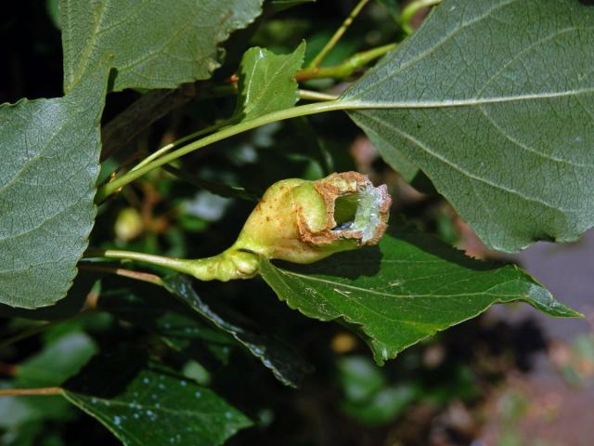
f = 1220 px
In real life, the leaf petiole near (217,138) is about thirty-seven millimetres long.
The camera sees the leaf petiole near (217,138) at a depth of one hundred sixty-five millimetres.
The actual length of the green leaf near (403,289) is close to forty-four millimetres.
